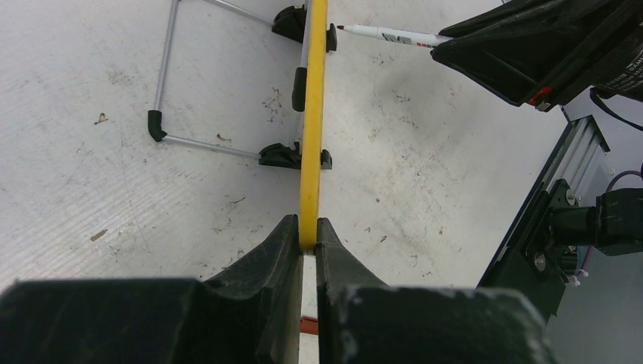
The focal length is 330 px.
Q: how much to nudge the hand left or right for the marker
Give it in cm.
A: 8.5 right
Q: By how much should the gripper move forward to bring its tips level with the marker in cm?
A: 17.8
